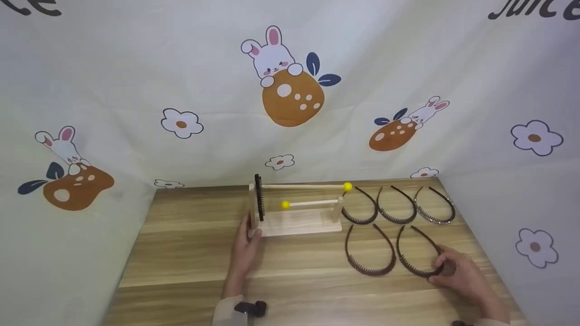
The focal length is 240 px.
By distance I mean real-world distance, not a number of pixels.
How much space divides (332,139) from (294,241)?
1.026ft

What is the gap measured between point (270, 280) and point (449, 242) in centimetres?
52.1

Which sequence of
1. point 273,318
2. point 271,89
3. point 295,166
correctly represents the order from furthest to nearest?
point 295,166 → point 273,318 → point 271,89

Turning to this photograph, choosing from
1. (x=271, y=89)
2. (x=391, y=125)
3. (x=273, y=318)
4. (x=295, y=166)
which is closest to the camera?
(x=271, y=89)

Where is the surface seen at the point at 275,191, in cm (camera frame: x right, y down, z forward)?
(-6.4, 10.4, 82.0)

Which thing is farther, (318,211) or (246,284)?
(318,211)

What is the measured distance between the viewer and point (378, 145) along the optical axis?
0.680m

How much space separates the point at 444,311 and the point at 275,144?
586 mm

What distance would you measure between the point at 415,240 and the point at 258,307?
18.82 inches

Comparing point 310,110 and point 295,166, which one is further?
point 295,166

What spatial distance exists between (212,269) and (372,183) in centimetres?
58.0

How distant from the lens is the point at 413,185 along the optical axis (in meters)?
0.842

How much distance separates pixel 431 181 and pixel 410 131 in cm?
31.3

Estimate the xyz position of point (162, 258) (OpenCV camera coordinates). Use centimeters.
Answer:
(-36.0, 26.4, 64.6)

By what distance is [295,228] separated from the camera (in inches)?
27.77

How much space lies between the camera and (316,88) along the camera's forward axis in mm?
464

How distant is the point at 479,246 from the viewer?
688 mm

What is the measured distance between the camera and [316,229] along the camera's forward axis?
0.704 m

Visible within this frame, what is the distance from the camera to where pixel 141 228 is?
69.9 cm

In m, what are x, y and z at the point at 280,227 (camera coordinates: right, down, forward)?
(-0.041, 0.197, 0.703)

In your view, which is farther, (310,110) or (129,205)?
(129,205)

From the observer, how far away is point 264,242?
690 mm

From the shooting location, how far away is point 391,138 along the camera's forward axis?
663mm
